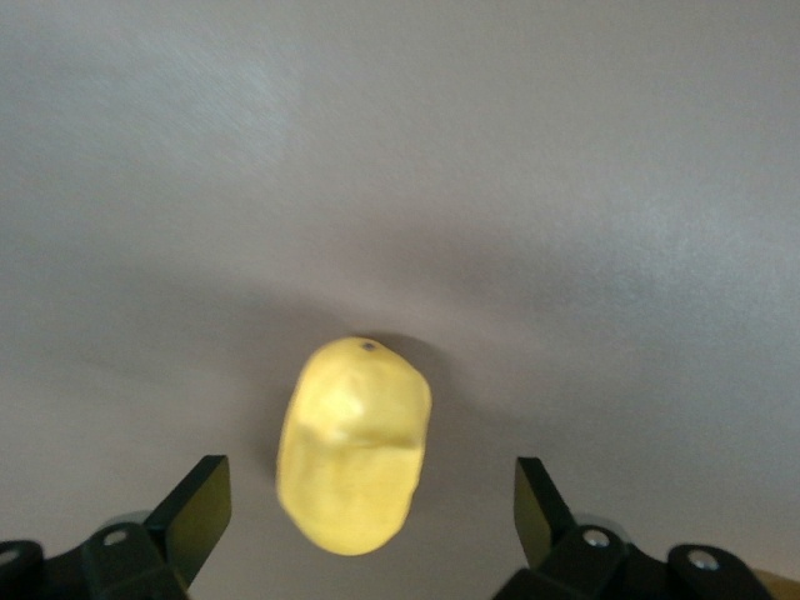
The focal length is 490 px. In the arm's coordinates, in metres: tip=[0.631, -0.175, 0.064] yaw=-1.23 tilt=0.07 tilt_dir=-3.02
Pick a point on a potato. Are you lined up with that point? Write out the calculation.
Potato: at (356, 438)
Going straight down, the gripper lands at: (373, 488)
Offset right in the picture: about -0.004 m
Offset up in the picture: about 0.021 m
Picture right, in the arm's axes = (cos(yaw), sin(yaw)) = (cos(-1.23), sin(-1.23)) = (0.334, -0.942)
Picture up, in the arm's axes = (-sin(yaw), cos(yaw)) = (0.942, 0.334)
Move = offset right * picture right + offset up * picture up = -0.004 * (0.334, -0.942) + 0.021 * (0.942, 0.334) = (0.018, 0.011) m
New position = tip + move = (0.631, -0.175) + (0.018, 0.011) = (0.649, -0.164) m
Distance to move = sqrt(0.018^2 + 0.011^2) = 0.021 m
Lined up (within 0.02 m)? 0.021 >= 0.02, so no
